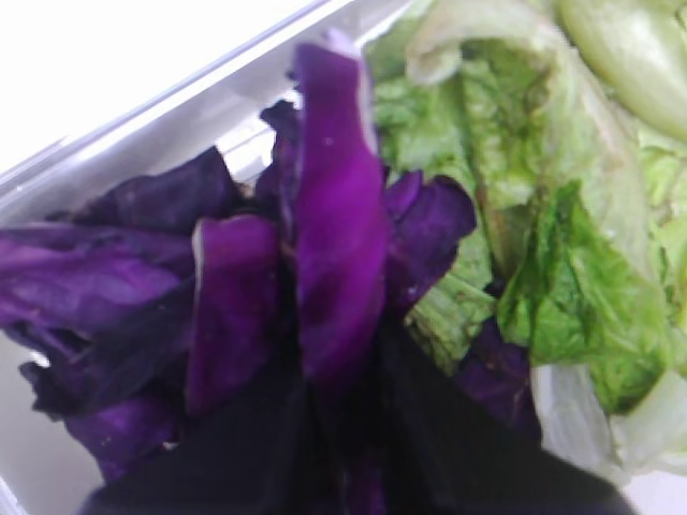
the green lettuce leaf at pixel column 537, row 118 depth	100 millimeters.
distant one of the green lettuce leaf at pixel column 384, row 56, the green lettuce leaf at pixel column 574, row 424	The green lettuce leaf at pixel column 574, row 424.
